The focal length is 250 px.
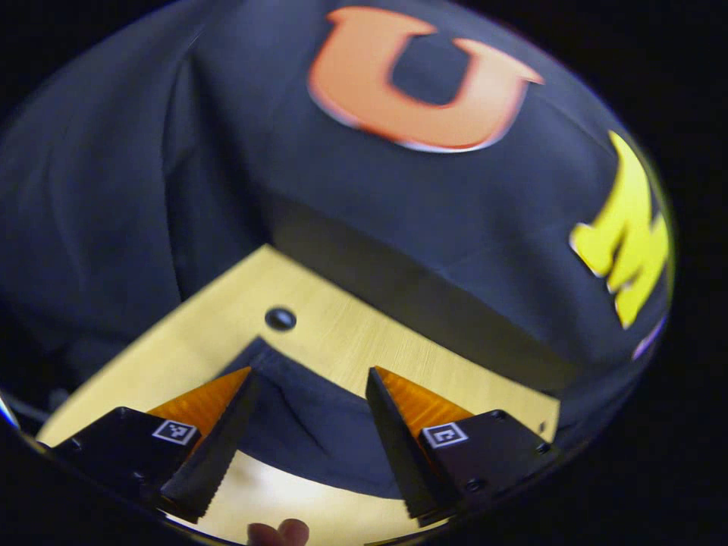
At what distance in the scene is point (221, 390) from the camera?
3.78 inches

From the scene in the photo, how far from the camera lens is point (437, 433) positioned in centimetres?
6.6

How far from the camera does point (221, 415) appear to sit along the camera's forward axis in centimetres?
7.3

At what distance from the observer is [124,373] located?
0.651 ft
